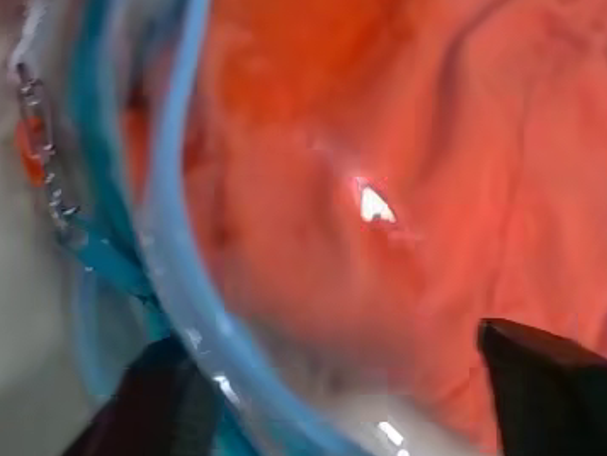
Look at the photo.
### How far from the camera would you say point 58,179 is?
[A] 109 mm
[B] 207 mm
A

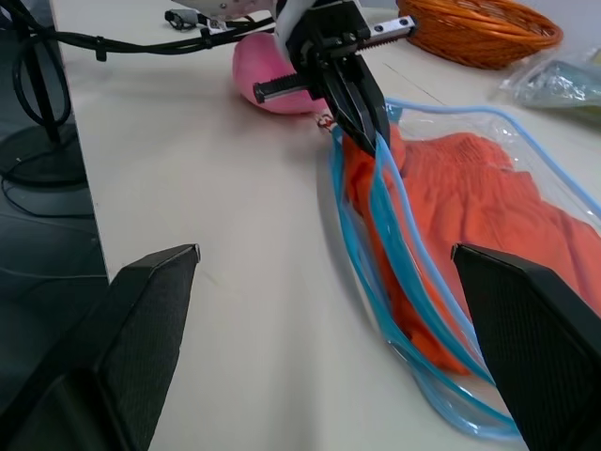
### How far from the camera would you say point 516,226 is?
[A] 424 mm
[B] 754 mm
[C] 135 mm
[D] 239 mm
D

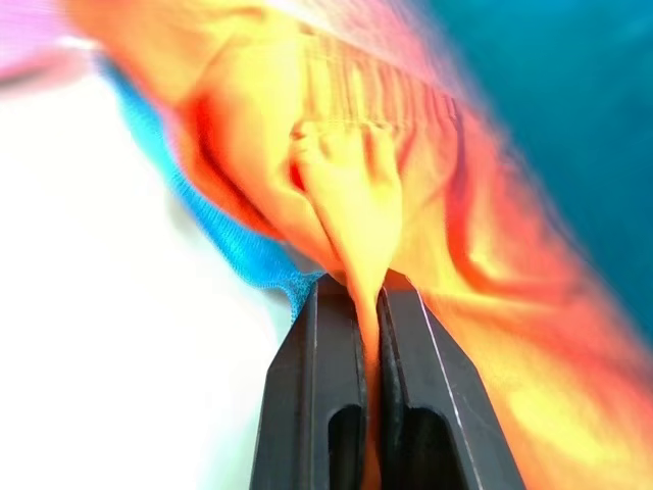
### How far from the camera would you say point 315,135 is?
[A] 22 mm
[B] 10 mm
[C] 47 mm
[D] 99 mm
D

